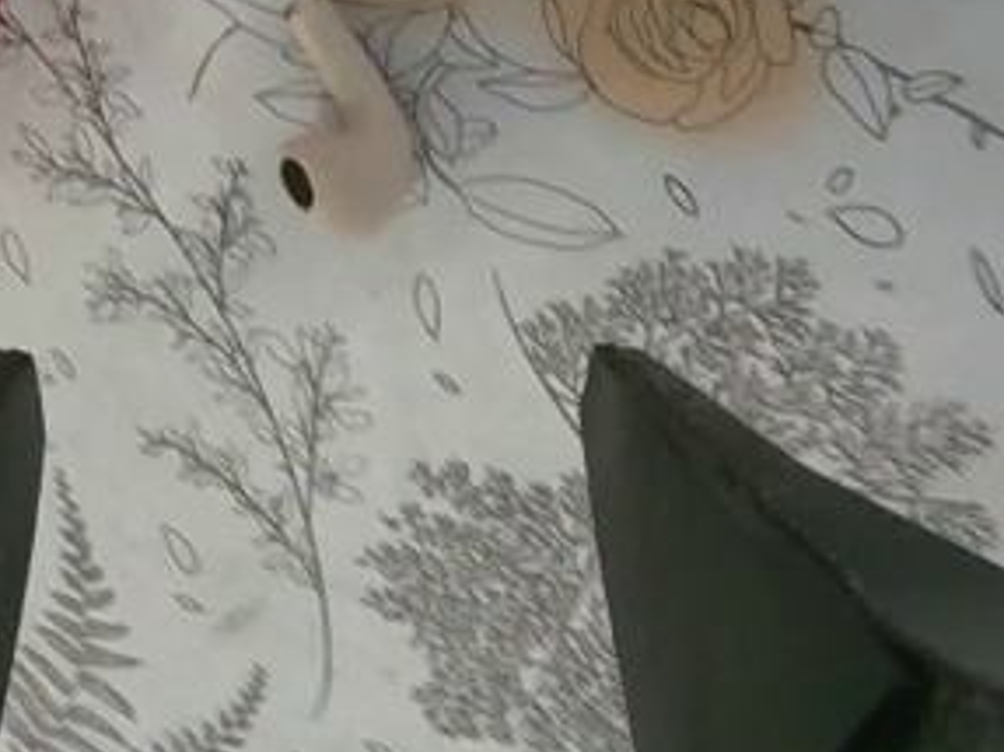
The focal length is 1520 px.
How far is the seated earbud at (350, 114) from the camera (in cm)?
20.9
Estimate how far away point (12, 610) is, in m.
0.14
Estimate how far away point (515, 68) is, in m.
0.19
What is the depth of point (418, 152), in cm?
19.8
